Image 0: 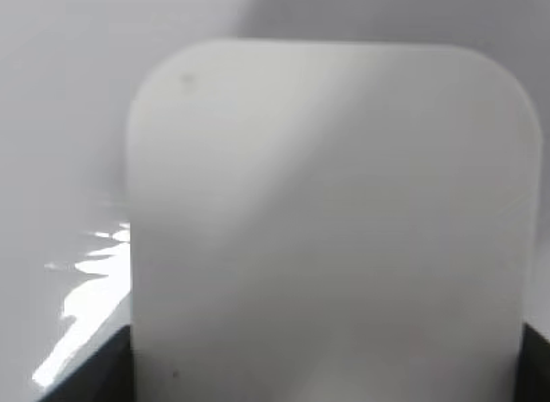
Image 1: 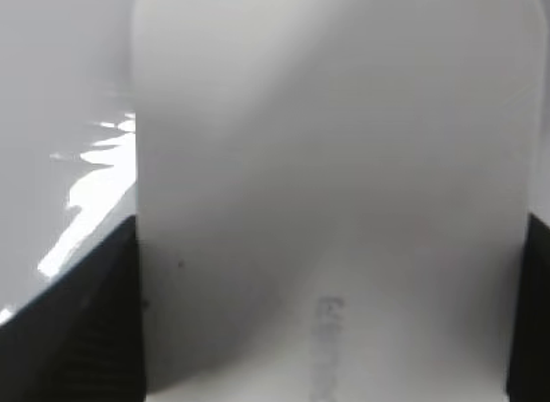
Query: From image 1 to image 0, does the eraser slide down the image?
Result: Yes
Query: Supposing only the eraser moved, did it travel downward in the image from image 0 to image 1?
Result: No
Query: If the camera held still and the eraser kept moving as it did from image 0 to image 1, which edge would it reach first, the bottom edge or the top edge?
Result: The top edge
